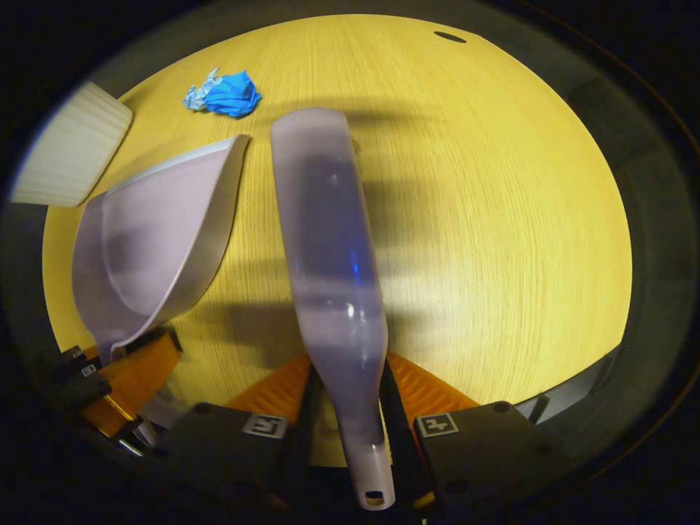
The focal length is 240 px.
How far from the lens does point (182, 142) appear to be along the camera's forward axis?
0.137 metres

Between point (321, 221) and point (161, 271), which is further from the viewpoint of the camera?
point (161, 271)

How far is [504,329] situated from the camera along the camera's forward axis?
0.403ft

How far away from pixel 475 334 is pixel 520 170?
13.6 cm

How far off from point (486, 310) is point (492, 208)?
2.84 inches

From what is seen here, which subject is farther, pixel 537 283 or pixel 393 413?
pixel 537 283

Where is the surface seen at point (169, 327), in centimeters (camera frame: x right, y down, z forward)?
(-14.1, 5.7, 13.5)

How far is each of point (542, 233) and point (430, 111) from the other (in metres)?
0.126

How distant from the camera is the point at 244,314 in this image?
133 mm

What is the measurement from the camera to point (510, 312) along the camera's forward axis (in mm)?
123

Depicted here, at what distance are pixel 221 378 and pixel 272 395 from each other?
83 mm

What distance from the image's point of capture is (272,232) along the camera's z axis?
13.3cm

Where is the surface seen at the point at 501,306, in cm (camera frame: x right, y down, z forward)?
(9.6, 3.1, 12.3)

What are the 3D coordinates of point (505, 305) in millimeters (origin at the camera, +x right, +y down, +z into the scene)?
(100, 31, 123)

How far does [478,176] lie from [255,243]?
149 millimetres

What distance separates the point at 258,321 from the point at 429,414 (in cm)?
11.2

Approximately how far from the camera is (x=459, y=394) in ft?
0.264

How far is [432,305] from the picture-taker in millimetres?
126

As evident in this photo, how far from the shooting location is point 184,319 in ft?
0.442

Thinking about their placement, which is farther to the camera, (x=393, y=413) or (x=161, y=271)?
(x=161, y=271)

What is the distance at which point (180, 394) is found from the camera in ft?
0.445
